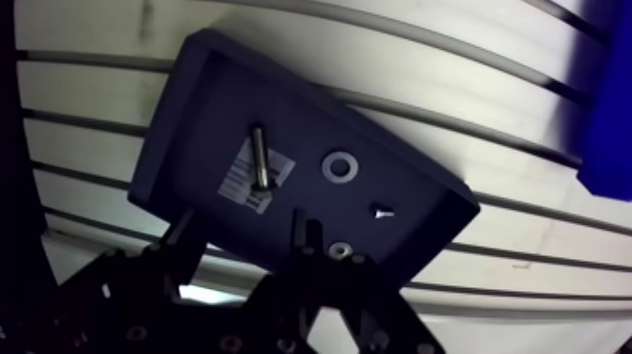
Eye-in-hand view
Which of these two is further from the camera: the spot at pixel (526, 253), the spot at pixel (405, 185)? The spot at pixel (526, 253).
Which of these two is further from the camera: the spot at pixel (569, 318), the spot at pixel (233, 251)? The spot at pixel (569, 318).
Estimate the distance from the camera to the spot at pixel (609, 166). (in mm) 186 mm.
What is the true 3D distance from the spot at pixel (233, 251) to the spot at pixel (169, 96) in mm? 118 mm.
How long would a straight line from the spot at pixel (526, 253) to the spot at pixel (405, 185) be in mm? 157 mm.
